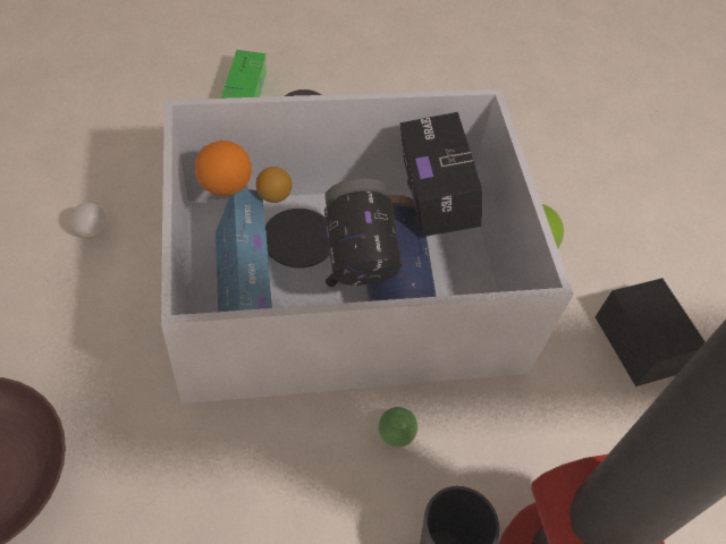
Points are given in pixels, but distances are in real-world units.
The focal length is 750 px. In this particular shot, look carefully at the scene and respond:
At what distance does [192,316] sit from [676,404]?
0.426 m

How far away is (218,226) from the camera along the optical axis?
936 mm

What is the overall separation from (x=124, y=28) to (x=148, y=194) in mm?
352

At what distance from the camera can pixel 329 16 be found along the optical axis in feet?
4.078

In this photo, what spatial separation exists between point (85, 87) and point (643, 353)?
0.847 metres

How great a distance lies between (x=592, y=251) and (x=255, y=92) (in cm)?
51.9

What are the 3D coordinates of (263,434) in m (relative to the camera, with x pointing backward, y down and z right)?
(-0.814, 0.177, -0.108)

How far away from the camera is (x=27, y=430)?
0.781 metres

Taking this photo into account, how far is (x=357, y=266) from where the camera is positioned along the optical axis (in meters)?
0.786

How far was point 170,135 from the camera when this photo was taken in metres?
0.825

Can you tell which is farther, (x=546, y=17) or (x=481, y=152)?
(x=546, y=17)

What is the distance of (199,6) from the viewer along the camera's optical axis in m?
1.230

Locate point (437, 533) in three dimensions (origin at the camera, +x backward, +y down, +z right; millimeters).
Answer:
(-765, 266, 75)

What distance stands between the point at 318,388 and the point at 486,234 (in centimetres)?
31.0

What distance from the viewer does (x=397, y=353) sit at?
79.7 centimetres

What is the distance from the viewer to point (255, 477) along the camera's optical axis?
78.5 cm

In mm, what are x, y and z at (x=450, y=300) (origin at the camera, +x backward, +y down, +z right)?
(-730, 28, 85)

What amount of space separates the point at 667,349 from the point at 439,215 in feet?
0.974

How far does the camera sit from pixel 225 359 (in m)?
0.758
